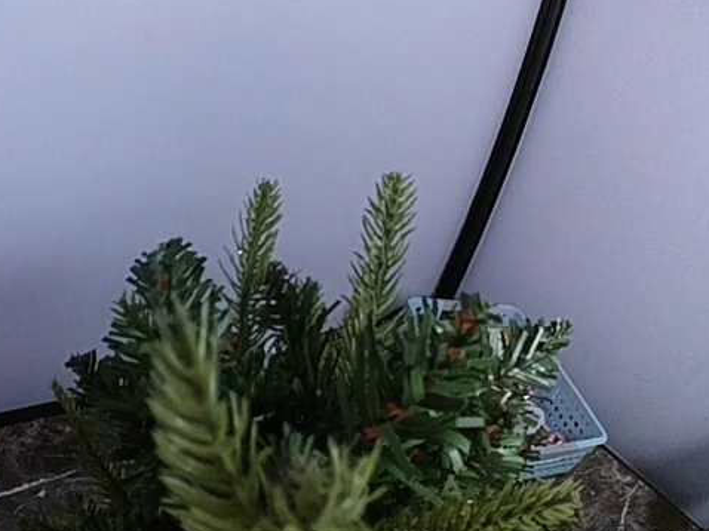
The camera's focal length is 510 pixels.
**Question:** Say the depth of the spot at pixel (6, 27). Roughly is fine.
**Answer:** 0.29 m

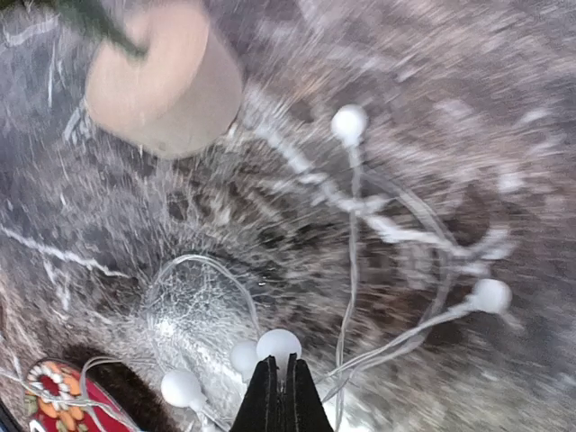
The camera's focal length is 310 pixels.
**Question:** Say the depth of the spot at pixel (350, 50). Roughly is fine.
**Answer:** 0.15 m

